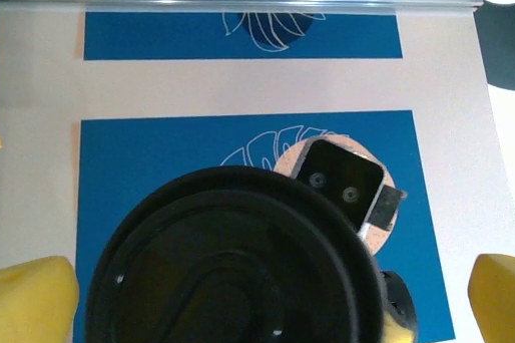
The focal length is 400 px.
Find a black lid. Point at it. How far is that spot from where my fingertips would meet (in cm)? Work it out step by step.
Where the fingertips would meet: pixel (271, 275), depth ≈ 9.4 cm
Black lid: pixel (234, 270), depth ≈ 9.9 cm
Forward = object depth - fingertip depth = 9.9 - 9.4 = 0.5 cm
Right of the fingertips ≈ -0.9 cm
Down from the fingertips ≈ 0.1 cm
Total distance = sqrt(forward^2 + right^2 + down^2) = sqrt(0.5^2 + (-0.9)^2 + 0.1^2) = 1.0 cm
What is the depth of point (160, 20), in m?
0.742
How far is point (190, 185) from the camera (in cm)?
11.8
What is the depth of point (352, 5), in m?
0.805
